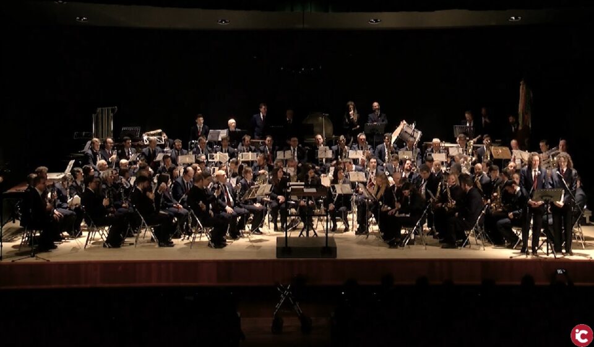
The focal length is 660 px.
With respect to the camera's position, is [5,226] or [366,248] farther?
[5,226]

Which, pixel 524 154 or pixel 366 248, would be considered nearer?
pixel 366 248

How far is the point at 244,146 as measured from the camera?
15445 millimetres

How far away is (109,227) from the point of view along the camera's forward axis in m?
11.9

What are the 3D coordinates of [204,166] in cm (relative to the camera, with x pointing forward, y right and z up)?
(1343, -190, 15)

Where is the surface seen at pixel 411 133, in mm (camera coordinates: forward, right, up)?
(15320, 2683, 933)

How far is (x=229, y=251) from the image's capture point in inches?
432

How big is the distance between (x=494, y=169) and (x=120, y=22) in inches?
382

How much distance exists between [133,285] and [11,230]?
414cm

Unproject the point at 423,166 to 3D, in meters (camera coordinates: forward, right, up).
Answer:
(12.08, 2.33, 0.12)

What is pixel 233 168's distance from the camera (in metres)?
13.5

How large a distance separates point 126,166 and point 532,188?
7557mm

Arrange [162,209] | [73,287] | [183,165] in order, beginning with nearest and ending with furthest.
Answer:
[73,287], [162,209], [183,165]

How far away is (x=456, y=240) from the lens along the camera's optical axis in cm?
1159

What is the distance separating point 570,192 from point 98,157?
9.76 m

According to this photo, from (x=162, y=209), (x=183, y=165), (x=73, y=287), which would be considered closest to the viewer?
(x=73, y=287)

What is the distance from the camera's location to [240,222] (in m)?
12.6

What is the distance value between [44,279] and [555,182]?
8639mm

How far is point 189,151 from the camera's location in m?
15.3

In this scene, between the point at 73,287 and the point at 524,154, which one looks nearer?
the point at 73,287

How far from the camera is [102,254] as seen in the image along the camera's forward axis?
1076 centimetres

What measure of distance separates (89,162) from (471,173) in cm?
826

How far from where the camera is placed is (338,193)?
39.8 ft
